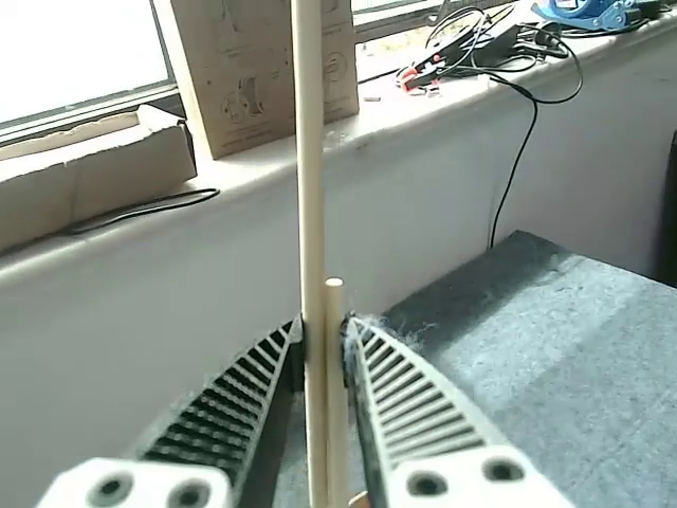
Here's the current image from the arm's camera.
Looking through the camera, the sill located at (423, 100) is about 57 cm away.
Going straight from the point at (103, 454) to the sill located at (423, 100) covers 51 cm.
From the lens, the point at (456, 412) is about 9 cm away.
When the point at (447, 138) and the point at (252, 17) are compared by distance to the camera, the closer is the point at (252, 17).
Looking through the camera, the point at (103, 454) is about 47 cm away.
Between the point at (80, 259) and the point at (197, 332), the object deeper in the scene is the point at (197, 332).
